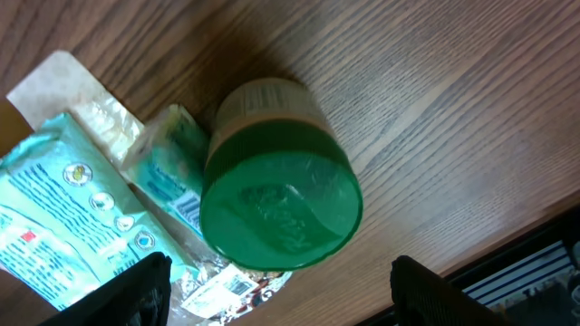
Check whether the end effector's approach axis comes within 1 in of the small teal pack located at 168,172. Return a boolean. False
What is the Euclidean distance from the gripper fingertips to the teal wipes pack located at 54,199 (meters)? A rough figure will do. About 0.14 m.
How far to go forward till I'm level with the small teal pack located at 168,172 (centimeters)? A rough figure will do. About 5 cm.
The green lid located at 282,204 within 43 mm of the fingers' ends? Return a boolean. True
